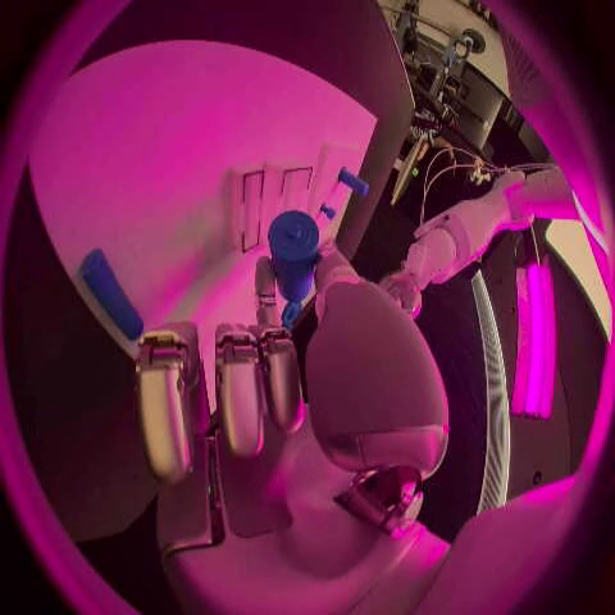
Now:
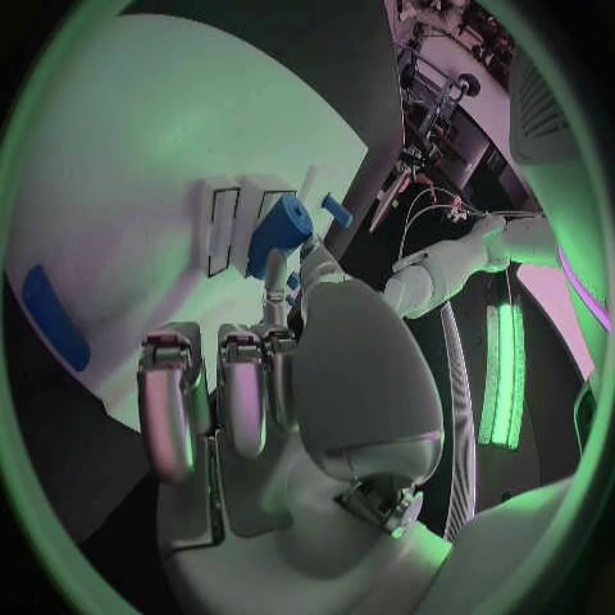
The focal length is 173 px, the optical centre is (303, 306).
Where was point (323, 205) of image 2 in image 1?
[339, 179]
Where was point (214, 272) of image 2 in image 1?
[247, 247]
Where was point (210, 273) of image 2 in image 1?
[244, 249]
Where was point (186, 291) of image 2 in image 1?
[223, 267]
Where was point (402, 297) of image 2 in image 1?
[425, 263]
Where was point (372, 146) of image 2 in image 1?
[381, 116]
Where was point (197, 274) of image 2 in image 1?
[233, 251]
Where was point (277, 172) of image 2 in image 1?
[294, 154]
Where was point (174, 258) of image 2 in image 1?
[213, 237]
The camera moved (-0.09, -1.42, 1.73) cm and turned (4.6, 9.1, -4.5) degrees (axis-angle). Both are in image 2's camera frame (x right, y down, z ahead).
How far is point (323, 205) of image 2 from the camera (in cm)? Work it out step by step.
In image 1: (339, 179)
Lens distortion: too large to triangulate
Depth ≈ 22.0 cm
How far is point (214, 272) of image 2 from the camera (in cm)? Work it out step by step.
In image 1: (247, 247)
Lens distortion: too large to triangulate
Depth ≈ 11.9 cm
